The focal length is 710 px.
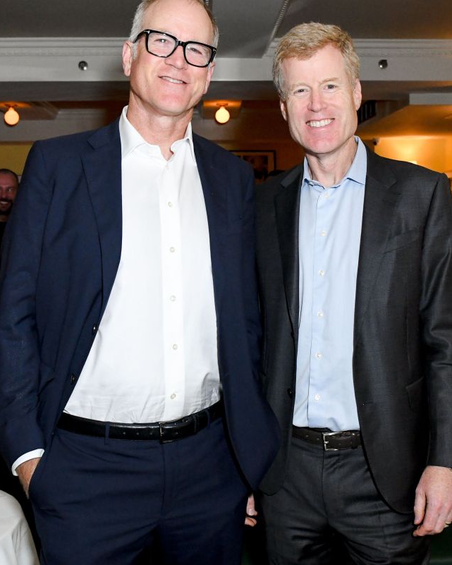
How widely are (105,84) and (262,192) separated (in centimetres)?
500

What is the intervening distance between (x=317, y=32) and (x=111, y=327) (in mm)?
873

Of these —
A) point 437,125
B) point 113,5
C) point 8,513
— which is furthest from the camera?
point 437,125

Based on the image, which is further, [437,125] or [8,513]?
[437,125]

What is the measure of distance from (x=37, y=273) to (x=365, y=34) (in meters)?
5.42

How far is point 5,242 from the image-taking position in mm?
1644

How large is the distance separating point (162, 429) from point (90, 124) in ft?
30.7

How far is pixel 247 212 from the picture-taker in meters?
1.90

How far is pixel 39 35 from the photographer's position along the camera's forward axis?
6.24m

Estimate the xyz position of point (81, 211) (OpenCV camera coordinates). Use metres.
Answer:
(-0.33, -0.16, 1.65)

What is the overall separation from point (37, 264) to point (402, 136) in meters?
10.6

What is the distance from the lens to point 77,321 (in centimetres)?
160

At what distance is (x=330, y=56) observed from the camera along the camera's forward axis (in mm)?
1749

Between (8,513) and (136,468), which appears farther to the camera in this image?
(8,513)

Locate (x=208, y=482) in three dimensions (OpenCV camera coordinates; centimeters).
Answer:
(-4, 49, 172)

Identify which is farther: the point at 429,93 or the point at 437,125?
the point at 437,125

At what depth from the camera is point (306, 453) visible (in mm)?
1752

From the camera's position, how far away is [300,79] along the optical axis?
69.3 inches

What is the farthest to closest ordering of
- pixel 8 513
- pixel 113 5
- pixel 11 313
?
1. pixel 113 5
2. pixel 8 513
3. pixel 11 313

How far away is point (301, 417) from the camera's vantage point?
1.75m

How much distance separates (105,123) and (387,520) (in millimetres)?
9687

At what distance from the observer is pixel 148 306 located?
5.39 ft

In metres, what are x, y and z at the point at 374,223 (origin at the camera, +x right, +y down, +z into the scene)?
(0.36, -0.14, 1.71)
